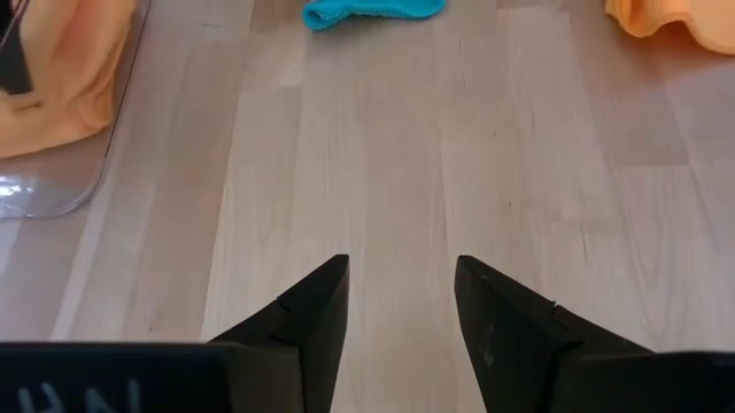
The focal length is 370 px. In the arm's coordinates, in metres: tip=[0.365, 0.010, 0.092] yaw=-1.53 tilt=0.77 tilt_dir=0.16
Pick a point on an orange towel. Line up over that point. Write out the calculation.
Orange towel: at (70, 30)
Where the gripper would land: (411, 319)
Error right in the picture ≈ -0.224 m
Error up in the picture ≈ 0.190 m
Picture right, in the arm's axes = (cos(yaw), sin(yaw)) = (cos(-1.53), sin(-1.53)) = (0.041, -0.999)
Picture up, in the arm's axes = (-sin(yaw), cos(yaw)) = (0.999, 0.041)
Move = error right * picture right + error up * picture up = -0.224 * (0.041, -0.999) + 0.190 * (0.999, 0.041) = (0.181, 0.232) m
New position = tip + move = (0.365, 0.010) + (0.181, 0.232) = (0.546, 0.242) m
Distance to move = sqrt(0.181^2 + 0.232^2) = 0.294 m
Lined up before moving (within 0.02 m)? 0.294 >= 0.02, so no
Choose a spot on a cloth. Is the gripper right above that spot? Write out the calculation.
Cloth: at (636, 22)
Where the gripper would land: (411, 319)
Error right in the picture ≈ 0.151 m
Error up in the picture ≈ 0.177 m
Picture right, in the arm's axes = (cos(yaw), sin(yaw)) = (cos(-1.53), sin(-1.53)) = (0.041, -0.999)
Picture up, in the arm's axes = (-sin(yaw), cos(yaw)) = (0.999, 0.041)
Move = error right * picture right + error up * picture up = 0.151 * (0.041, -0.999) + 0.177 * (0.999, 0.041) = (0.183, -0.144) m
New position = tip + move = (0.365, 0.010) + (0.183, -0.144) = (0.548, -0.134) m
Distance to move = sqrt(0.183^2 + (-0.144)^2) = 0.233 m
Lined up (within 0.02 m)? 0.233 >= 0.02, so no
